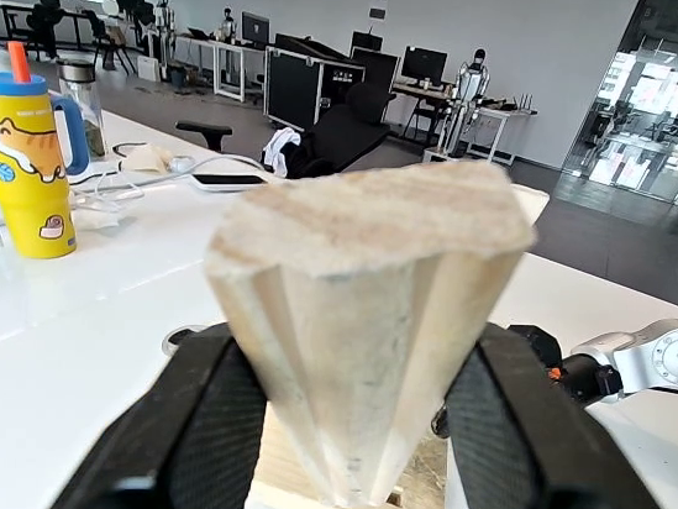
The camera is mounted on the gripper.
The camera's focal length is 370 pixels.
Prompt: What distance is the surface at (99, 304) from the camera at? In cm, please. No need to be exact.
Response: Roughly 44 centimetres from the viewpoint.

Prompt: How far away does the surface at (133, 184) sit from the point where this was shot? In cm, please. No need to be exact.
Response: 77 centimetres.

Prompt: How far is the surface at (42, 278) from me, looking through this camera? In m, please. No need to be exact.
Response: I'd say 0.47 metres.

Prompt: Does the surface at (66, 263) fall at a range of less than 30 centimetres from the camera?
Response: no

